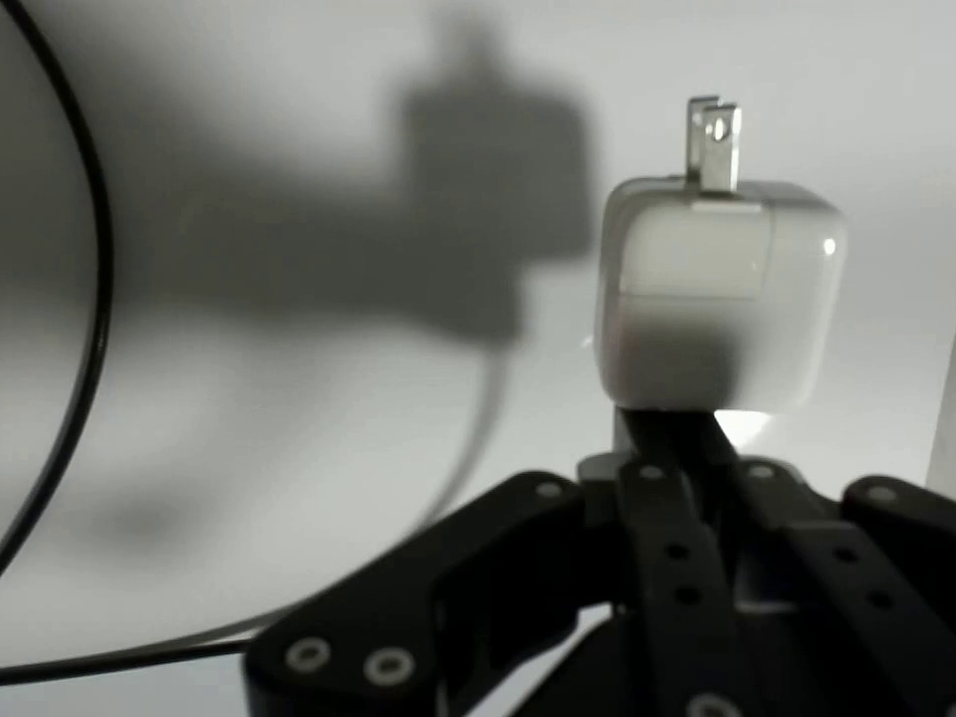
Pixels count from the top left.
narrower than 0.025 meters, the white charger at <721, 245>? No.
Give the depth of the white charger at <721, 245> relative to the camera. About 13.5 centimeters.
